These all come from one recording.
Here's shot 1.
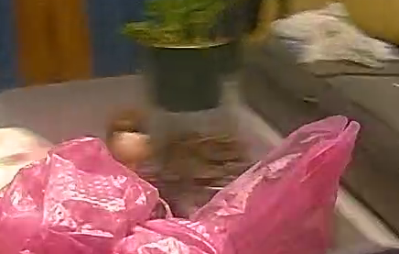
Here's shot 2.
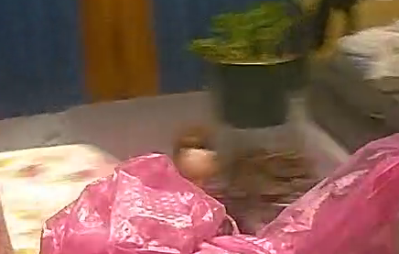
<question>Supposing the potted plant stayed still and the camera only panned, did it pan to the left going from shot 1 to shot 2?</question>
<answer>yes</answer>
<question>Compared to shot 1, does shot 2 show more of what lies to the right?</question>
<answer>no</answer>
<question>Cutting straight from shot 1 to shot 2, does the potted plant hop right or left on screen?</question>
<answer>right</answer>
